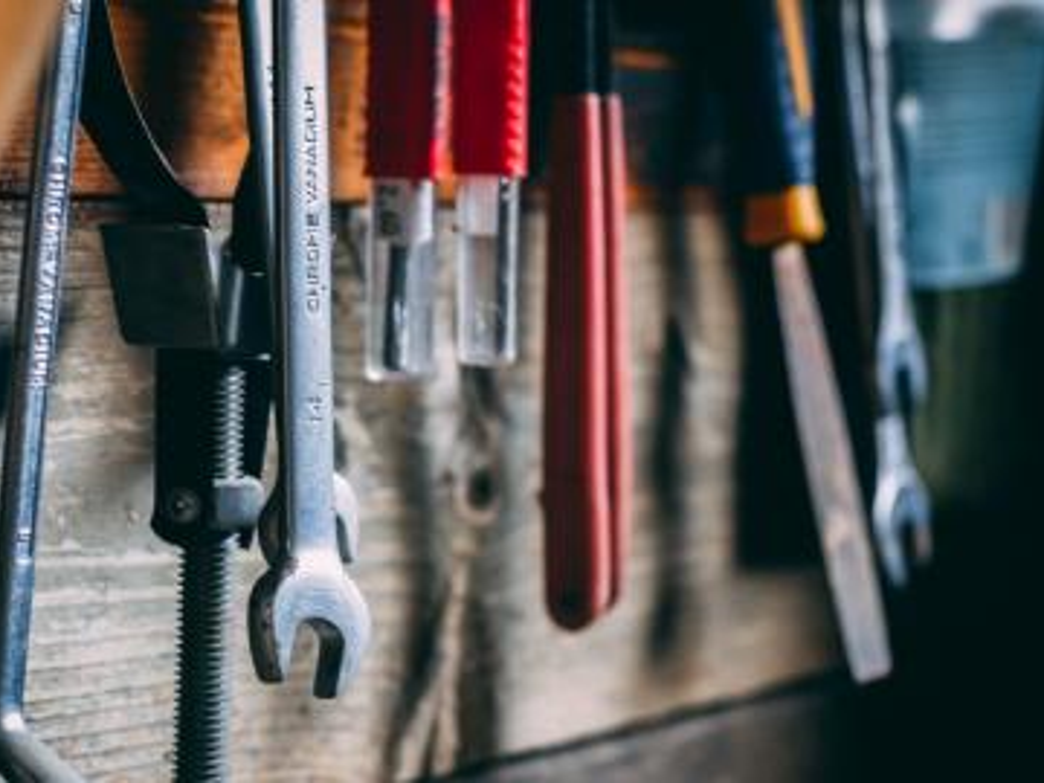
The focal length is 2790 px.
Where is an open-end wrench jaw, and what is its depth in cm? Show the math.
Location: (900, 503)
Edge pixels: (891, 416), (906, 584)
Span in the image = sqrt((906 - 891)^2 + (584 - 416)^2) = 169 px
Real span: about 4.7 cm
Depth = focal length * real span / span in the image = 2790 * 4.7 / 169 = 77.6 cm
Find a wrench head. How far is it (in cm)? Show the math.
Location: (314, 610)
Edge pixels: (291, 561), (332, 697)
Span in the image = sqrt((332 - 291)^2 + (697 - 561)^2) = 142 px
Real span: about 3.0 cm
Depth = focal length * real span / span in the image = 2790 * 3.0 / 142 = 58.9 cm
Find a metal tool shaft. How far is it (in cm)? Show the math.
Location: (830, 471)
Edge pixels: (784, 245), (871, 680)
Span in the image = sqrt((871 - 784)^2 + (680 - 245)^2) = 444 px
Real span: about 11.9 cm
Depth = focal length * real span / span in the image = 2790 * 11.9 / 444 = 74.8 cm
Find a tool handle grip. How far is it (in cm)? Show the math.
Location: (578, 363)
Edge pixels: (578, 97), (578, 624)
Span in the image = 624 - 97 = 527 px
Real span: about 12.5 cm
Depth = focal length * real span / span in the image = 2790 * 12.5 / 527 = 66.2 cm
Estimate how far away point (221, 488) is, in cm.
58.6
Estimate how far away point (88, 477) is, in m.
0.635
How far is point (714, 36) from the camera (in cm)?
74.1
